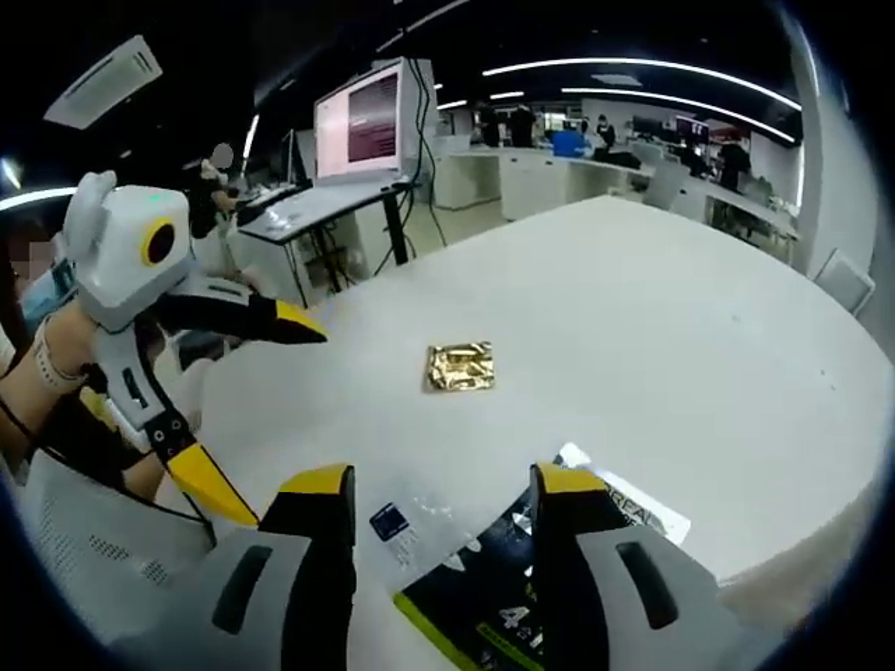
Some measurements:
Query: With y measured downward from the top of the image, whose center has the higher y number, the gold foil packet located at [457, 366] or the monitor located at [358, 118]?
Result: the gold foil packet
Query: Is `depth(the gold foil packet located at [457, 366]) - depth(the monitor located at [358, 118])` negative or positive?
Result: negative
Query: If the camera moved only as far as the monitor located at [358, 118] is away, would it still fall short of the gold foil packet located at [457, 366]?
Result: no
